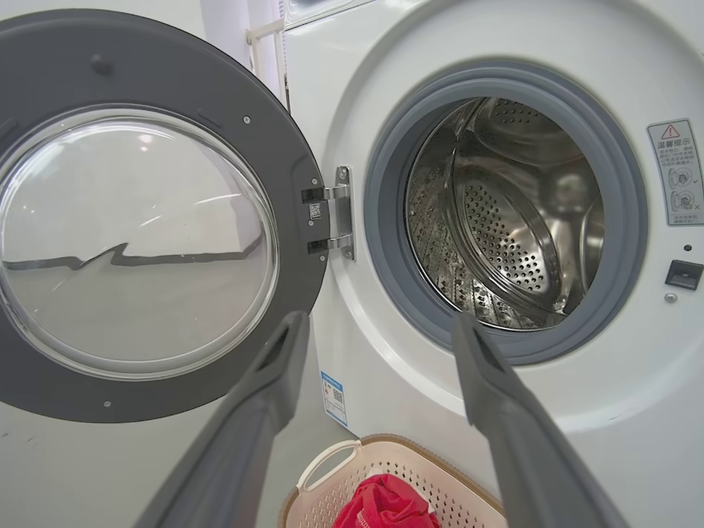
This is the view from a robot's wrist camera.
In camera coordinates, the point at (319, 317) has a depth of 64.7 centimetres.
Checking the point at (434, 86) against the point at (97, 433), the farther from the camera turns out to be the point at (97, 433).
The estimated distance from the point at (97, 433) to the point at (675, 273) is 97.4 centimetres.
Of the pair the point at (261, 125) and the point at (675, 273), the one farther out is the point at (261, 125).
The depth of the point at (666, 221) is 27.1 centimetres.
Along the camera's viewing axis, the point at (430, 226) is 72.2 centimetres out.
